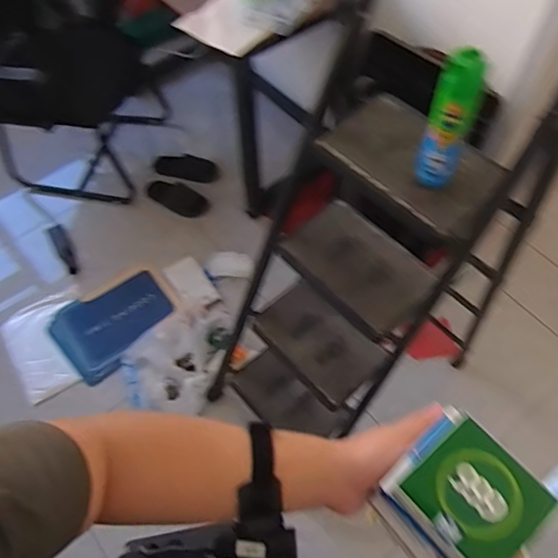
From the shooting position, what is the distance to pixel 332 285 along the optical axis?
103.3 centimetres

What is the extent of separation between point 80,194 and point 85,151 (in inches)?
7.49

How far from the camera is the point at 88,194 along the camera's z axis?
6.496ft

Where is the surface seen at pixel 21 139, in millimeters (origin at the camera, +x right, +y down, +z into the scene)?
(-882, -477, 1757)

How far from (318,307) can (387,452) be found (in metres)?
0.798

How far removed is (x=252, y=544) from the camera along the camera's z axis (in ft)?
1.420

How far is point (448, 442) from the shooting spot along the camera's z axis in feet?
1.219

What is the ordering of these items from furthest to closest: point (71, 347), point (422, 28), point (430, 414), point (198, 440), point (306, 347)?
1. point (71, 347)
2. point (422, 28)
3. point (306, 347)
4. point (430, 414)
5. point (198, 440)

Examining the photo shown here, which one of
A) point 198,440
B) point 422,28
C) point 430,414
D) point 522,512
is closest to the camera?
point 522,512

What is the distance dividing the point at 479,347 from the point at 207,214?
1.043 m

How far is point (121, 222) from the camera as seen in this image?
1.896 meters

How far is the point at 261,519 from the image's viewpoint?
43.4 cm

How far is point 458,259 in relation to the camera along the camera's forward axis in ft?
2.712

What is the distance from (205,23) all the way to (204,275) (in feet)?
2.546

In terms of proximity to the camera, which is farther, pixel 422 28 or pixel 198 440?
pixel 422 28

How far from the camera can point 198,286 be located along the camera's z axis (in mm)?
1724

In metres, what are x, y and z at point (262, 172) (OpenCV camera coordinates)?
(-0.058, -0.374, 1.802)

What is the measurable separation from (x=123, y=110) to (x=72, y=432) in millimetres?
1901

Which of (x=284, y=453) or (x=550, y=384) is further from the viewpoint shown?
(x=550, y=384)

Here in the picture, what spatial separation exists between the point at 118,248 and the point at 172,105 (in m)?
0.712

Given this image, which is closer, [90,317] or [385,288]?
[385,288]

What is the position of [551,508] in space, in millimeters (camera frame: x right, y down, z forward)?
(183, 155, 345)

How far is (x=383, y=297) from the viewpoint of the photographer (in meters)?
1.005
